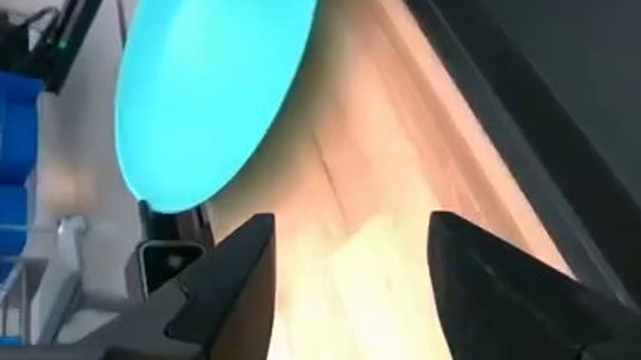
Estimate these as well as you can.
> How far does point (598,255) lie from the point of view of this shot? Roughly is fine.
Approximately 16 centimeters.
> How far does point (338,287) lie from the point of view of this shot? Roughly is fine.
Approximately 27 centimeters.
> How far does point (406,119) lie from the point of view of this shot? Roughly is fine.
Approximately 24 centimeters.
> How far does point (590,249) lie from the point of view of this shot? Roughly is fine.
Approximately 16 centimeters.
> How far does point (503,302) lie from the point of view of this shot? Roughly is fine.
Approximately 8 centimeters.
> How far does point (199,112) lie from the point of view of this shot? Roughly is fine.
Approximately 38 centimeters.
